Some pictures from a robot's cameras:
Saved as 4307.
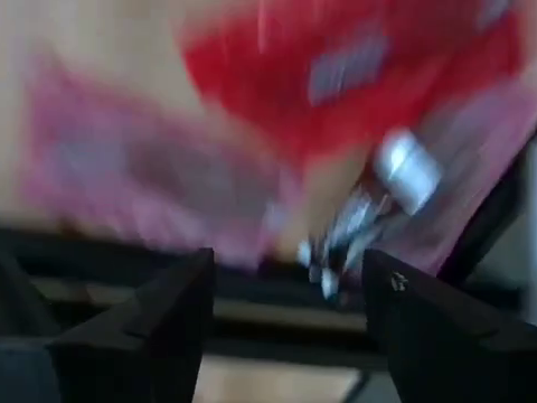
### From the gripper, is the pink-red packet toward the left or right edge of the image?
left

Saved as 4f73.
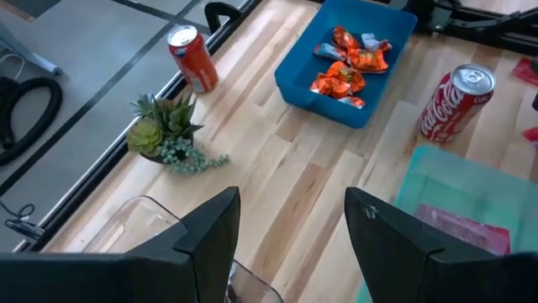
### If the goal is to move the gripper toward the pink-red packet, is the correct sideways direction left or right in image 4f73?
right

